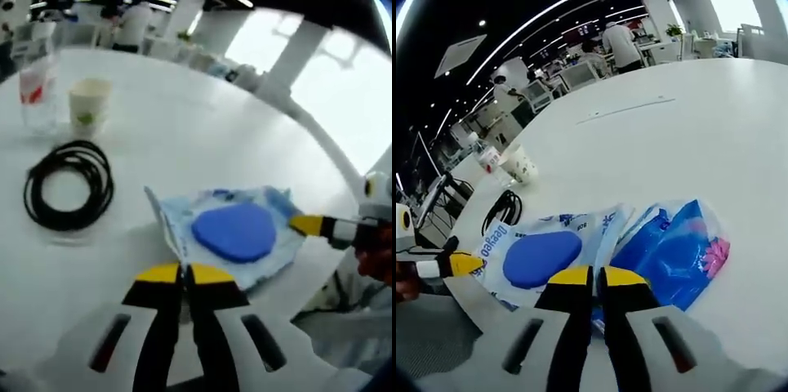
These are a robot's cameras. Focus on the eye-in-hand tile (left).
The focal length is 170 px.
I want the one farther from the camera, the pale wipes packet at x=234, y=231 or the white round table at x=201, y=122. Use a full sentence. Given the pale wipes packet at x=234, y=231 and the white round table at x=201, y=122, the farther one from the lens is the white round table.
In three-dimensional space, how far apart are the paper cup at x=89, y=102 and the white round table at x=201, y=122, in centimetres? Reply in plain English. Straight-line distance, the paper cup at x=89, y=102 to the white round table at x=201, y=122: 27.4 centimetres.
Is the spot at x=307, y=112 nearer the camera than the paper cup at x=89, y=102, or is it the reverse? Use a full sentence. When the spot at x=307, y=112 and the paper cup at x=89, y=102 are compared by distance to the camera, the closer is the paper cup at x=89, y=102.
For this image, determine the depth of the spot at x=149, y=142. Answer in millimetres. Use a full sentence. From the viewpoint of this photo, the spot at x=149, y=142 is 266 millimetres away.
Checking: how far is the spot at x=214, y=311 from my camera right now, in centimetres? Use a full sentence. The spot at x=214, y=311 sits 6.6 centimetres from the camera.
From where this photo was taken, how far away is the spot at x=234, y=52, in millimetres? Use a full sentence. Measured from the camera, the spot at x=234, y=52 is 3001 millimetres away.
